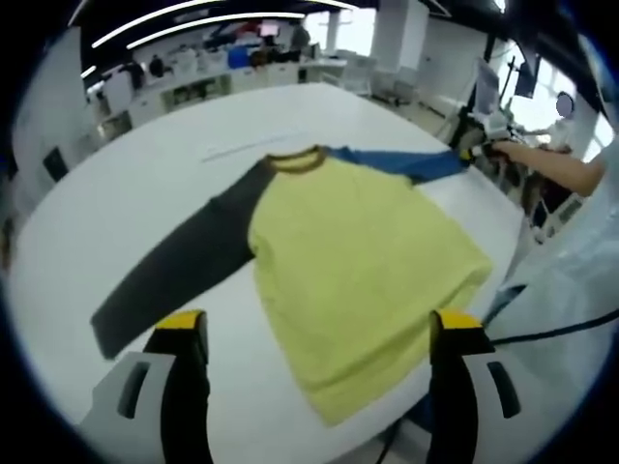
From the viewpoint of this photo, the surface at (427, 261) is 27.7 centimetres away.
For the surface at (427, 336) versus the surface at (450, 299), the deeper object is the surface at (450, 299).
The distance from the camera to the surface at (200, 306) is 21.2 centimetres.
In this image, the depth of the surface at (236, 213) is roughly 31.0 centimetres.
The depth of the surface at (398, 209) is 34.3 centimetres.
Straight-line distance, the surface at (450, 299) to the surface at (427, 336): 7.0 centimetres.
The depth of the surface at (426, 338) is 20.5 centimetres.
